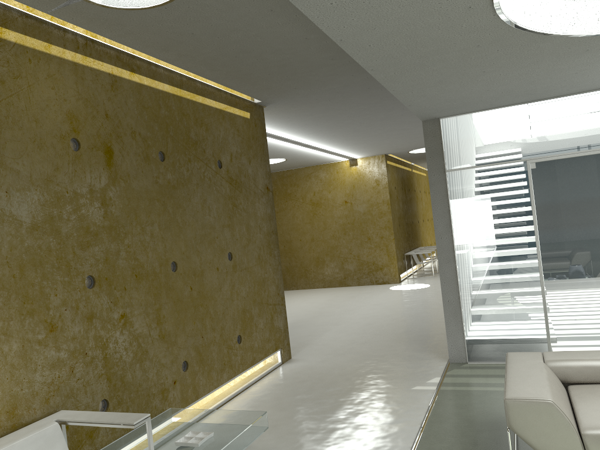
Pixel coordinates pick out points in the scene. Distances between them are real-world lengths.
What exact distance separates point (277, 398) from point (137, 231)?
7.29 feet

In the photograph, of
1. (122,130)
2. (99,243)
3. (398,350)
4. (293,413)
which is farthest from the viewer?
(398,350)

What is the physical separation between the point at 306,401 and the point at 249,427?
54.6 inches

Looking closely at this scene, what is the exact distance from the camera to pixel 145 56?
4608 millimetres

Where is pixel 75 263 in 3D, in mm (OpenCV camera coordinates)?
(-1574, 273, 3640)

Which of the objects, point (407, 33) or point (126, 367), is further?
point (126, 367)

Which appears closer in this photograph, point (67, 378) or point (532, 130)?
point (67, 378)

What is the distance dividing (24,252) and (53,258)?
22cm

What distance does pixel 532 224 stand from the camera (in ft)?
17.7

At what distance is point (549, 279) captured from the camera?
531cm

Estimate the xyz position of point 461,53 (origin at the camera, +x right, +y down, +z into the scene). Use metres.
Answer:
(1.07, -1.14, 3.44)

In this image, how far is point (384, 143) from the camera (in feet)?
37.0

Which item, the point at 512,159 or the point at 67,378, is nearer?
the point at 67,378

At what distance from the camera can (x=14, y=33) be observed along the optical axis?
338cm

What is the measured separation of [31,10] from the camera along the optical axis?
353cm

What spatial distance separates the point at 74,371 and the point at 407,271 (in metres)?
11.8

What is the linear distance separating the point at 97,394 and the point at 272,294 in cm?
298

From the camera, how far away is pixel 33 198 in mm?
3376

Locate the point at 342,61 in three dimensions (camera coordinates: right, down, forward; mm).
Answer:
(430, -1658, 5259)

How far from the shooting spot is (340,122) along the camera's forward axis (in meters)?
8.41

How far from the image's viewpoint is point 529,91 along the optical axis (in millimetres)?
4874

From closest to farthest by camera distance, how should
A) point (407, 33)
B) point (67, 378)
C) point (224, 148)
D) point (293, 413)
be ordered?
point (407, 33), point (67, 378), point (293, 413), point (224, 148)

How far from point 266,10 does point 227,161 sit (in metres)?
2.16
